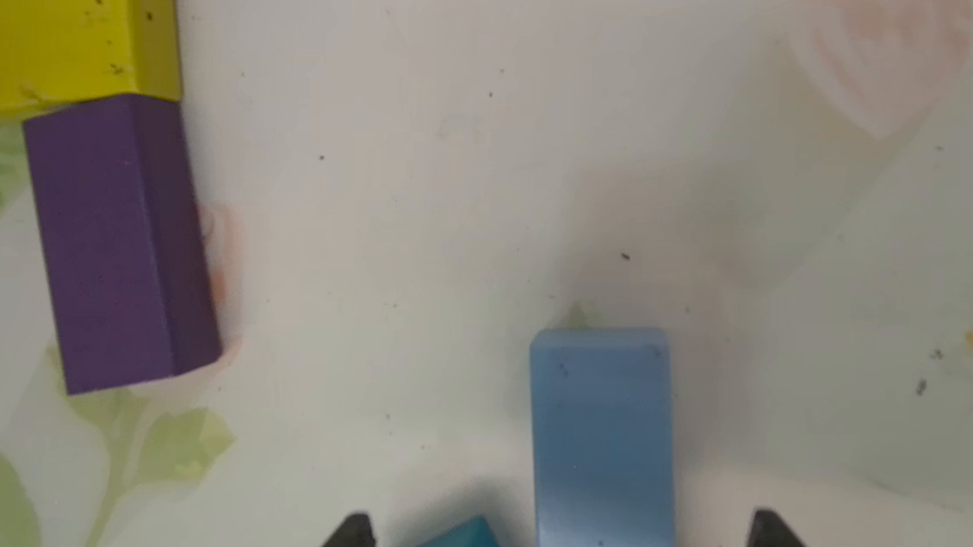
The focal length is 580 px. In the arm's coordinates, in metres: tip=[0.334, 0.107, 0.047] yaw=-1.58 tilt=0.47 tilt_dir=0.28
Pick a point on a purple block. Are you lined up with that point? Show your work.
Purple block: at (129, 282)
Spot straight below the gripper: (580, 459)
Gap right in the picture: about -0.102 m
Gap up in the picture: about 0.032 m
Picture right, in the arm's axes = (cos(yaw), sin(yaw)) = (cos(-1.58), sin(-1.58)) = (-0.009, -1.000)
Picture up, in the arm's axes = (-sin(yaw), cos(yaw)) = (1.000, -0.009)
Move = gap right * picture right + gap up * picture up = -0.102 * (-0.009, -1.000) + 0.032 * (1.000, -0.009) = (0.033, 0.102) m
Target = tip + move = (0.334, 0.107) + (0.033, 0.102) = (0.367, 0.209) m
Distance to move = sqrt(0.033^2 + 0.102^2) = 0.107 m
Lined up (within 0.02 m)? 0.107 >= 0.02, so no
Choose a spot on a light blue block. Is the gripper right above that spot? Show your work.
Light blue block: at (600, 376)
Spot straight below the gripper: (580, 459)
Gap right in the picture: about 0.004 m
Gap up in the picture: about 0.017 m
Picture right, in the arm's axes = (cos(yaw), sin(yaw)) = (cos(-1.58), sin(-1.58)) = (-0.009, -1.000)
Picture up, in the arm's axes = (-sin(yaw), cos(yaw)) = (1.000, -0.009)
Move = gap right * picture right + gap up * picture up = 0.004 * (-0.009, -1.000) + 0.017 * (1.000, -0.009) = (0.017, -0.004) m
Target = tip + move = (0.334, 0.107) + (0.017, -0.004) = (0.351, 0.103) m
Distance to move = sqrt(0.017^2 + (-0.004)^2) = 0.017 m
Lined up (within 0.02 m)? 0.017 < 0.02, so yes
